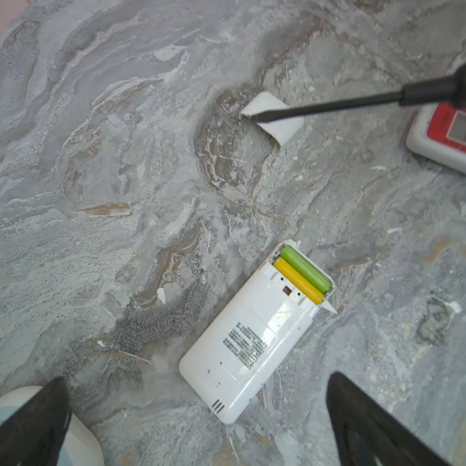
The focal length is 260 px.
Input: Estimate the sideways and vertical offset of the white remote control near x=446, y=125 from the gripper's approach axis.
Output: 21.2 cm to the right and 7.1 cm up.
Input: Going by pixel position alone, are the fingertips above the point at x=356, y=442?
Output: Yes.
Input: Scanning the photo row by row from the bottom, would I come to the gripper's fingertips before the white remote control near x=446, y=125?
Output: Yes.
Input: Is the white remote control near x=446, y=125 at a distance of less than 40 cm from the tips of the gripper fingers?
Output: Yes.
